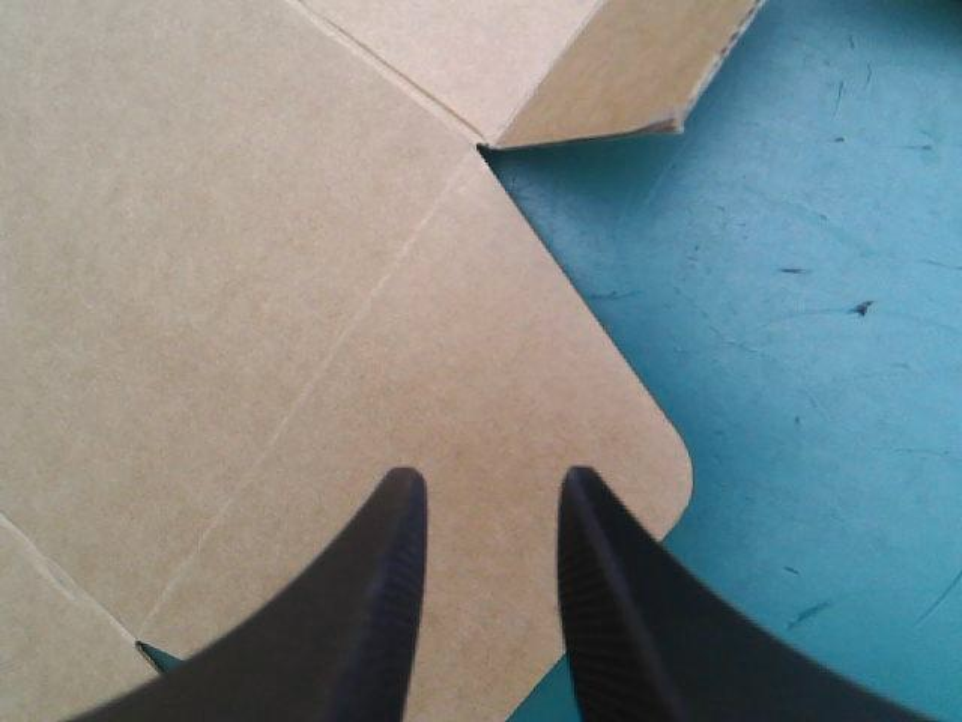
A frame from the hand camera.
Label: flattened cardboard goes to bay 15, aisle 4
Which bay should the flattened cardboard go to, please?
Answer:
Bay 15.
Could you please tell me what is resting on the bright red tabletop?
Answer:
The surface is actually blue-green rather than red, and a piece of cardboard is resting on it.
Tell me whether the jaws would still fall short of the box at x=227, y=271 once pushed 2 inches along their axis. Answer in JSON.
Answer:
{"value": true}
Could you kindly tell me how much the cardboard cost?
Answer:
Sorry, I can't tell from a photo.
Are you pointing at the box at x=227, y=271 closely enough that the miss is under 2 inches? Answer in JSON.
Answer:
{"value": false}
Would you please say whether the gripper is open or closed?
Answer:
It is open.
